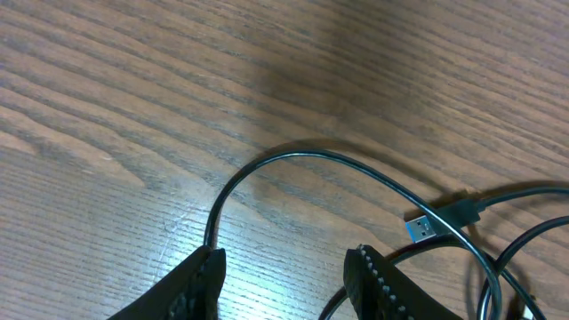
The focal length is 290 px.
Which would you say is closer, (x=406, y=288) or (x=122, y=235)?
(x=406, y=288)

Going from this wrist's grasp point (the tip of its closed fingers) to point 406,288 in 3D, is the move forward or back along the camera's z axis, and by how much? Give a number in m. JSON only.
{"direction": "back", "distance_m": 0.031}

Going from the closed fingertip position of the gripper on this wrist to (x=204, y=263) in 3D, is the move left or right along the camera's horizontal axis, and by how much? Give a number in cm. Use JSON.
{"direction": "left", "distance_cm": 2.1}

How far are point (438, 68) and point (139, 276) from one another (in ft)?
0.681

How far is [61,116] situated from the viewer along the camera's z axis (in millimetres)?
156

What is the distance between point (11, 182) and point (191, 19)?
0.440 ft

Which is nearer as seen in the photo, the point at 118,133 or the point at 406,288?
the point at 406,288

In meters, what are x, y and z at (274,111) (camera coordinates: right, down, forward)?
(-0.007, -0.027, 0.160)

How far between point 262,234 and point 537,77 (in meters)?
0.182

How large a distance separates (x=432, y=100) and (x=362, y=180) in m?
0.060

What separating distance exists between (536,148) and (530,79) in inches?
1.58

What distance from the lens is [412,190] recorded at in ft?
0.549

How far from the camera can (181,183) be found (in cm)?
16.1

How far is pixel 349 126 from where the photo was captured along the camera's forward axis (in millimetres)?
163

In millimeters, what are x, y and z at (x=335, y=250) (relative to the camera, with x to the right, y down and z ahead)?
(29, 52, 168)

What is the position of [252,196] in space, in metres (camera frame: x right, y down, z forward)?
(-0.020, 0.021, 0.164)

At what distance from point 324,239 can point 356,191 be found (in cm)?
3.4

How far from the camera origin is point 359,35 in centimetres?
15.9

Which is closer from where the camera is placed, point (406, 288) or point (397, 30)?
point (406, 288)

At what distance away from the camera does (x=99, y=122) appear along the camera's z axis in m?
0.157

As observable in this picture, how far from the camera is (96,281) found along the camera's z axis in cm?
16.4

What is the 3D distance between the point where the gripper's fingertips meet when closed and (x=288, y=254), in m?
0.075

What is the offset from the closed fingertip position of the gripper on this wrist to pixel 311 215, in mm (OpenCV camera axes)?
(15, -2, 71)

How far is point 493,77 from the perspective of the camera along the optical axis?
16.4 centimetres

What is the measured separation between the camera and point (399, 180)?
0.166 metres
